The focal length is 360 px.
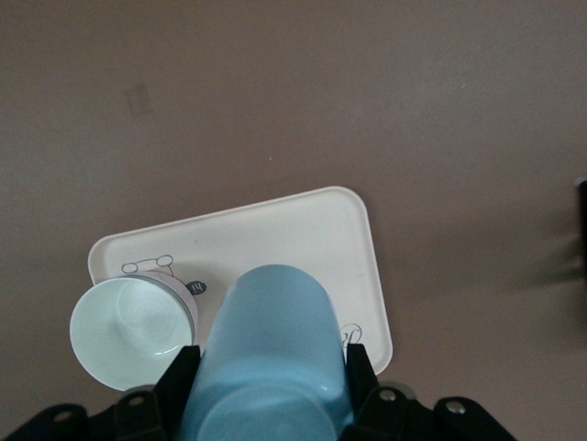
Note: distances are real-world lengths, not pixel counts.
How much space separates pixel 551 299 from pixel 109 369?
48.0 cm

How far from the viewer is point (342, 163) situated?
371 mm

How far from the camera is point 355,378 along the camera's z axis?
0.126 meters

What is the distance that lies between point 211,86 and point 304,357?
0.313m

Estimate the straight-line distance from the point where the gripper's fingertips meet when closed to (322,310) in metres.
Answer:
0.032

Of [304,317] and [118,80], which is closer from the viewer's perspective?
[304,317]

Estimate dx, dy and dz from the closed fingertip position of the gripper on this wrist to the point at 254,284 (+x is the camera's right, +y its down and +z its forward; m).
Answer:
(-0.011, -0.031, 0.020)

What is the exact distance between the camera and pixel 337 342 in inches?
5.99

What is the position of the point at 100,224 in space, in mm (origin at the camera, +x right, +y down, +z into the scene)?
(-214, 0, 386)

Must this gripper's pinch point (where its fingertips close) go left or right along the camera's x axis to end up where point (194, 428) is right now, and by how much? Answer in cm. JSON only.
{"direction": "left", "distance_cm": 2.2}

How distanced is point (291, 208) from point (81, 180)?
227 mm

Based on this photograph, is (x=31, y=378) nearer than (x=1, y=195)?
No

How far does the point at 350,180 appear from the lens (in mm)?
373

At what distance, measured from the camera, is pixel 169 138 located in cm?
36.9

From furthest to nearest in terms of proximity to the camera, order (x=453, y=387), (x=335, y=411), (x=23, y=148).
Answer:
(x=453, y=387) > (x=23, y=148) > (x=335, y=411)

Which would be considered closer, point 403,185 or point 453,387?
point 403,185

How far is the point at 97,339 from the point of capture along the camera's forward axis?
364 millimetres

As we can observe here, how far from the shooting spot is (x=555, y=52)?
349 millimetres

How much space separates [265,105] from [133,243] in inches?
8.11

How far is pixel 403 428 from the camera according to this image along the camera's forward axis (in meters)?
0.097

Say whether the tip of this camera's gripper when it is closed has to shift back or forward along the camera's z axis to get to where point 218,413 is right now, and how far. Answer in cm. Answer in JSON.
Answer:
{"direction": "back", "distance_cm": 5.2}

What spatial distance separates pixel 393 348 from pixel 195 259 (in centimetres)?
24.4

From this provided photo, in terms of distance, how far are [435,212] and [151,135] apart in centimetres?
30.9

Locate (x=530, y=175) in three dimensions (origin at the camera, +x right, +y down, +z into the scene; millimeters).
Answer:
(246, -52, 370)

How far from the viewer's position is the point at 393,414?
0.102 meters

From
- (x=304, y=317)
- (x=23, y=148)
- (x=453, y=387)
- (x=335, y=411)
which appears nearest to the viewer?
(x=335, y=411)

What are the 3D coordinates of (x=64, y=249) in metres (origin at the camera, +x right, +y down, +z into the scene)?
(-0.257, 0.028, 0.392)
